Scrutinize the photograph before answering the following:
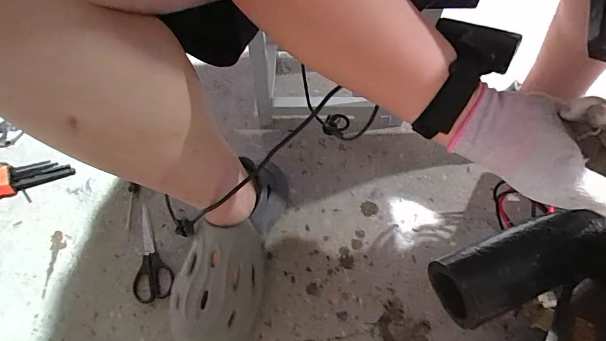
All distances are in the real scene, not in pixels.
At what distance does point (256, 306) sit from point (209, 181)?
206mm

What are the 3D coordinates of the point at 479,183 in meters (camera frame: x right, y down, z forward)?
(0.307, 0.023, 0.661)

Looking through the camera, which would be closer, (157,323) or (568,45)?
(568,45)

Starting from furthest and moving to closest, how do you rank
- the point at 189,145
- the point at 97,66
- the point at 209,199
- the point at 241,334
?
the point at 241,334 → the point at 209,199 → the point at 189,145 → the point at 97,66

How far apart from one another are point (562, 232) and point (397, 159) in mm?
333

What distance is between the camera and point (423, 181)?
0.67m

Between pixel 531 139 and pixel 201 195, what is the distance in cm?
33.3

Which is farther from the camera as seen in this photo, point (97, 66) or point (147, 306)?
point (147, 306)

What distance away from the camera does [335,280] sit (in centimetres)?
57.9

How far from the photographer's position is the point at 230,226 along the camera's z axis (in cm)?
51.4

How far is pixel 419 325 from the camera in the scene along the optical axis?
0.54 meters

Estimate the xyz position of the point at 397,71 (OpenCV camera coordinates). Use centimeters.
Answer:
(7.4, -7.8, 29.8)

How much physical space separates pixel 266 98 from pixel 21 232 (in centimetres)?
44.6

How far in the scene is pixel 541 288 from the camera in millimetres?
371

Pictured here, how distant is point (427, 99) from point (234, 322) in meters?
0.37

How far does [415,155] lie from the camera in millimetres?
695

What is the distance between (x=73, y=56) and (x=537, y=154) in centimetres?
33.3

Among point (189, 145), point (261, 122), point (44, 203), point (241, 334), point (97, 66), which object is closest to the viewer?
point (97, 66)

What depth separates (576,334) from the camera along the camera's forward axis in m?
0.38

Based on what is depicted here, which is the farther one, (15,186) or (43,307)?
(15,186)

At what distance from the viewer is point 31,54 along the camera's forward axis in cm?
24.3

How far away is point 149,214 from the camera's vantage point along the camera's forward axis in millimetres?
623

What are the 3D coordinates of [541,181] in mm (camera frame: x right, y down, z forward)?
(171, 8, 273)
